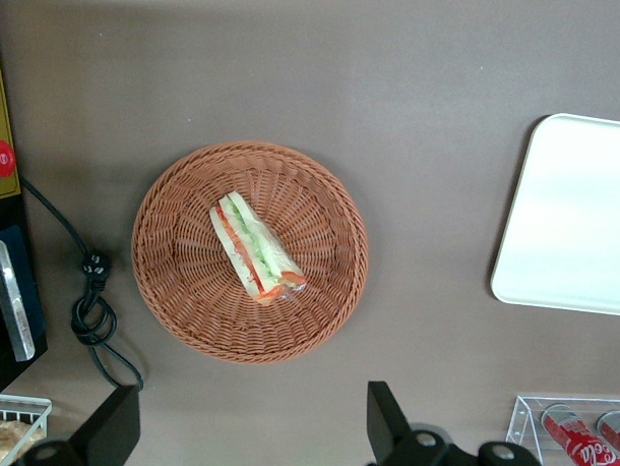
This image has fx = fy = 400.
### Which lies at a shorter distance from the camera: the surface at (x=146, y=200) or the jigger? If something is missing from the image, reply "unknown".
unknown

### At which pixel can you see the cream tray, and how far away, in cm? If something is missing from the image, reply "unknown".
(x=576, y=216), 54.4 cm

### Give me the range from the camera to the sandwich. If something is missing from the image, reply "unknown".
44.3 cm

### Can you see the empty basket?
Nope

